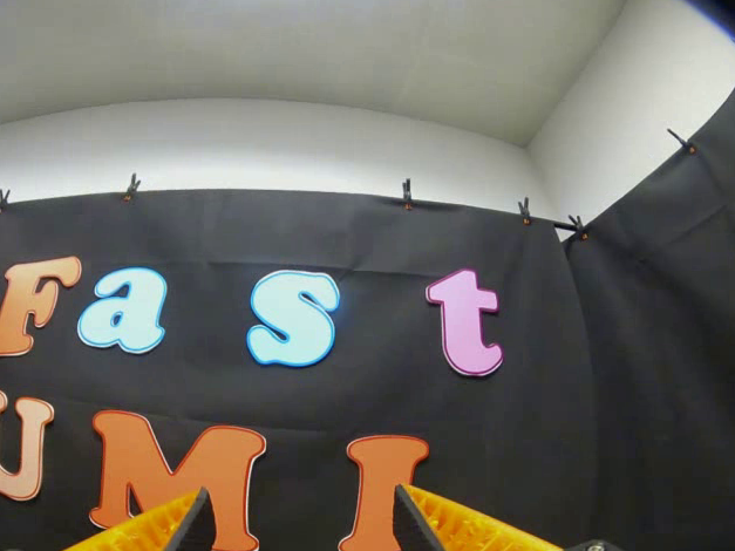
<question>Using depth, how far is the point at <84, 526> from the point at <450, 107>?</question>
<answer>8.6 ft.</answer>
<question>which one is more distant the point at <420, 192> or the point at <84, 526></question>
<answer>The point at <420, 192>.</answer>
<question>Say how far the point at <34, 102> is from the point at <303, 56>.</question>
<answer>5.8 ft.</answer>
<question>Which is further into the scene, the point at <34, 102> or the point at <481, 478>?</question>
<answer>The point at <34, 102>.</answer>
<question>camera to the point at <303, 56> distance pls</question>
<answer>5.7 ft.</answer>
